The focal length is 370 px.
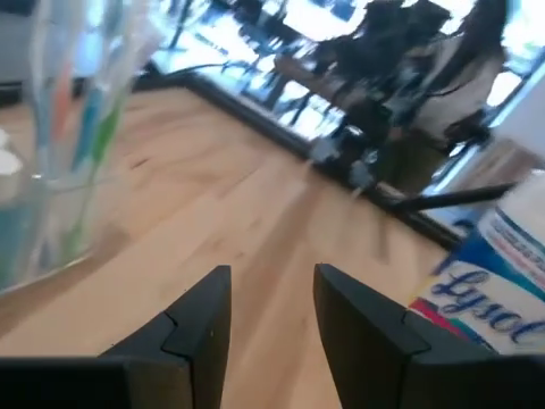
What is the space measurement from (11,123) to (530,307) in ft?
1.55

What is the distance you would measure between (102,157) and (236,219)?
20.4cm

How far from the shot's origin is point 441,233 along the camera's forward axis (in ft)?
2.40

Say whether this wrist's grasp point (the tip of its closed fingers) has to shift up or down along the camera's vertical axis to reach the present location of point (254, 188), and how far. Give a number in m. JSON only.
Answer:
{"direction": "up", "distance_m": 0.044}

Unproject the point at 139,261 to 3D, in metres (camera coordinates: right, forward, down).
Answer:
(-0.113, 0.302, 0.049)

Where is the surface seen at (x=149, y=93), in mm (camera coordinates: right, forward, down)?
(-215, 623, -192)

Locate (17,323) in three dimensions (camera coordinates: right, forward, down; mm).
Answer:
(-156, 210, 72)

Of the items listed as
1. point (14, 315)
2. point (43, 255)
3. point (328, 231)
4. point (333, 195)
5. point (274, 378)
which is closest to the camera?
point (14, 315)

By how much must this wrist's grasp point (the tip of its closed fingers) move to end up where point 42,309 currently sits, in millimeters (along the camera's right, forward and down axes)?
(-150, 115, 48)

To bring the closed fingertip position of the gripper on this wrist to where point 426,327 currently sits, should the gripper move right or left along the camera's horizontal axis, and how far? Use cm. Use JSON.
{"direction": "right", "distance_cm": 2.7}

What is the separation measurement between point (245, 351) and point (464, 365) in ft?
0.85

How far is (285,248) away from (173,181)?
0.16m

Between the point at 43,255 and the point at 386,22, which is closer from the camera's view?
the point at 43,255

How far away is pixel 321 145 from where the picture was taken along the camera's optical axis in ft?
2.50

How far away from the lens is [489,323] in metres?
0.24

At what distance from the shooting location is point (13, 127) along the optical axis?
359mm

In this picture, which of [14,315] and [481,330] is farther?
[481,330]

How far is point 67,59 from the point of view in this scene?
0.711ft

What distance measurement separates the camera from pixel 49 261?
24.8 centimetres

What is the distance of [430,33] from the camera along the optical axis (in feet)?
1.81

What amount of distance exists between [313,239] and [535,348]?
0.28 meters

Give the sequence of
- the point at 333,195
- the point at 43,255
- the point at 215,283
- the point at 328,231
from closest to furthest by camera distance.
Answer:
the point at 215,283
the point at 43,255
the point at 328,231
the point at 333,195

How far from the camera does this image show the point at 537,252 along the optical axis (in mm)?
225

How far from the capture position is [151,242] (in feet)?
1.08

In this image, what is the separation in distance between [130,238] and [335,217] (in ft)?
1.14

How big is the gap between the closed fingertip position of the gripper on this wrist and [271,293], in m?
0.26

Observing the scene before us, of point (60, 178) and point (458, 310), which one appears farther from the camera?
point (458, 310)
